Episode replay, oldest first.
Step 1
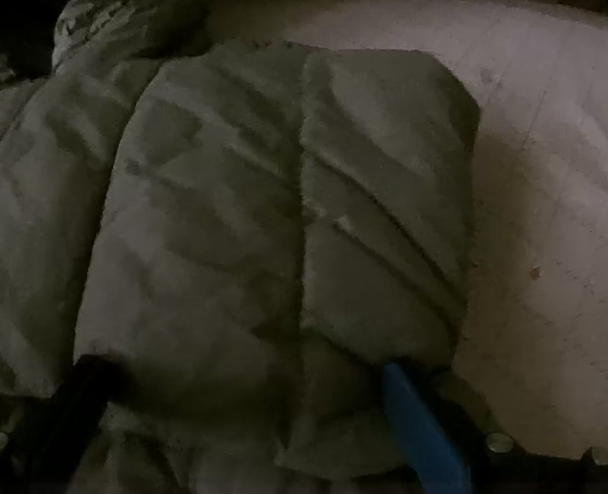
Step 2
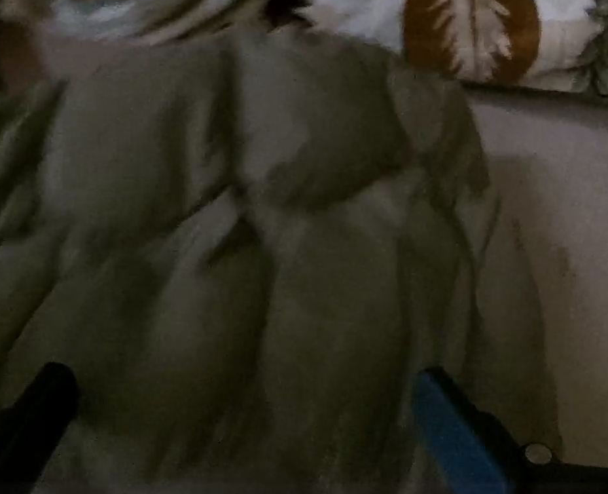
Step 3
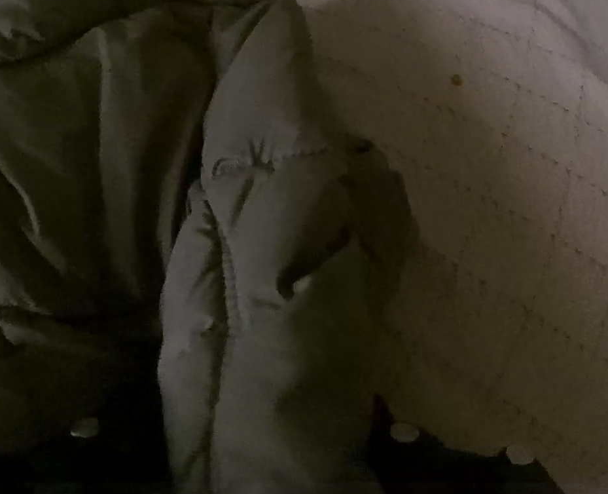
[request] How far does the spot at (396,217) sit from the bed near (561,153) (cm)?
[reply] 9.1 centimetres
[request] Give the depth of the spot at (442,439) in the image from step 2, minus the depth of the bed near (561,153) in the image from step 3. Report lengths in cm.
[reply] -4.8 centimetres
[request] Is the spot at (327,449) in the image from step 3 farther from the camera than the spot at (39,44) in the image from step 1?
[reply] No
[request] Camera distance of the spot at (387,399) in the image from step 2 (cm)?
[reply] 12.2 centimetres
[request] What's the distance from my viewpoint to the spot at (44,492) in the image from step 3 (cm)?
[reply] 5.1 centimetres
